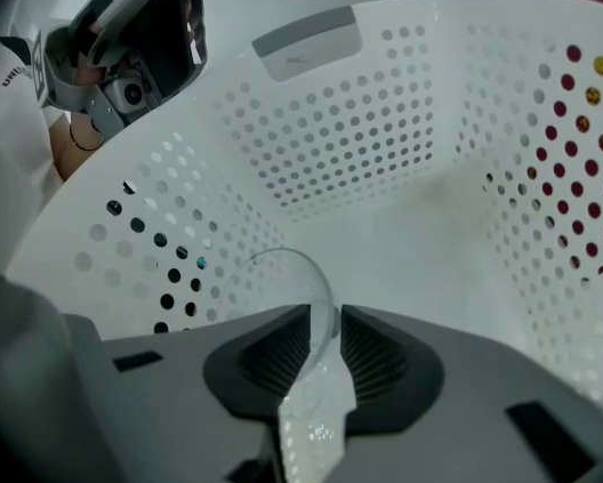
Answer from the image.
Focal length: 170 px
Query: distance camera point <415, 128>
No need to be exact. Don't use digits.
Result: Thirteen centimetres
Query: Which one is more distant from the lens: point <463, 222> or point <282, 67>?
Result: Point <463, 222>
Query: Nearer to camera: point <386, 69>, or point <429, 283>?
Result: Point <386, 69>
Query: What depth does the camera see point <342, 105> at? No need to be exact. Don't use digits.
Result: Twelve centimetres
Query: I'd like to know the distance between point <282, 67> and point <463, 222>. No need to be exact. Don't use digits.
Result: Twenty-four centimetres
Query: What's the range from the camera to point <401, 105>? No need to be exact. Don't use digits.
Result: Eleven centimetres
